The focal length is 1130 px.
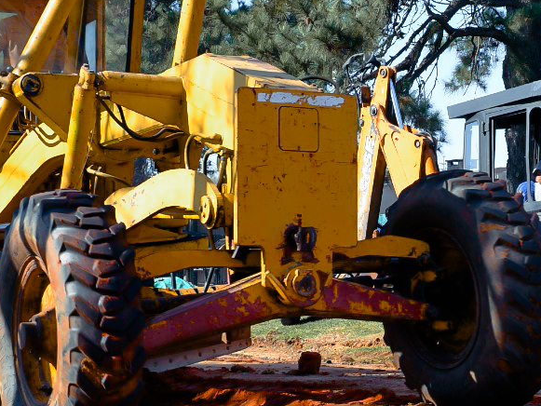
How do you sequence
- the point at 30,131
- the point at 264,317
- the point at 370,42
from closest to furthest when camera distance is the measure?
the point at 264,317 → the point at 30,131 → the point at 370,42

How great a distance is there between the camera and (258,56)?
17584 millimetres

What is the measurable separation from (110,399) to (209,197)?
1296 millimetres

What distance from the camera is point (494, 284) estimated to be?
22.1ft

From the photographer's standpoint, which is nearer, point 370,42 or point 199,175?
point 199,175

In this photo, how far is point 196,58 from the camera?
7241 mm

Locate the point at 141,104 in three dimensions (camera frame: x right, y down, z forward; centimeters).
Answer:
(-80, -62, 720)

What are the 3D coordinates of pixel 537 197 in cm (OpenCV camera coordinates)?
(285, -5, 1185)

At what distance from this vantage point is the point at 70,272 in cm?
580

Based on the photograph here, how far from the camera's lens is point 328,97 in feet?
21.6

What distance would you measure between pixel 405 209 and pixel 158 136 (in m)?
1.71

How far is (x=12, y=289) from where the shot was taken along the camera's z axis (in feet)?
22.0

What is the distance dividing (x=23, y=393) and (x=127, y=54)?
352 centimetres

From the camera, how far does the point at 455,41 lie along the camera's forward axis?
61.0 feet

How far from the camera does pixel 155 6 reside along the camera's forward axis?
20.2 meters

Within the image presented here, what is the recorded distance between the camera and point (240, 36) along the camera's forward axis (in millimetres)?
18391

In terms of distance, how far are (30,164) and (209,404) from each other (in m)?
2.36

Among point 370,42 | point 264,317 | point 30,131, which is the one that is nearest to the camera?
point 264,317

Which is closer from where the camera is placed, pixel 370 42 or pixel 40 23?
pixel 40 23

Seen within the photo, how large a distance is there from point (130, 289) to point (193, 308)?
1.93 feet

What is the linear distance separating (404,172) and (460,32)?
837 cm

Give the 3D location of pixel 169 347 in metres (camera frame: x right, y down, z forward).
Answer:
(-0.55, 0.80, 6.41)
